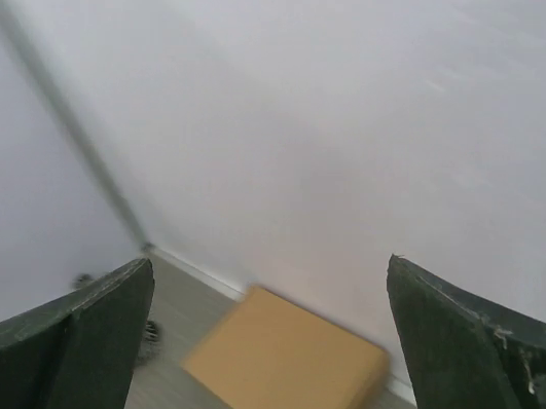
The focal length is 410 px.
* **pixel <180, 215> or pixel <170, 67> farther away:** pixel <180, 215>
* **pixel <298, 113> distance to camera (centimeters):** 39.8
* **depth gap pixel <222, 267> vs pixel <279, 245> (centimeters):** 20.6
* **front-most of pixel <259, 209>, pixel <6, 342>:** pixel <6, 342>
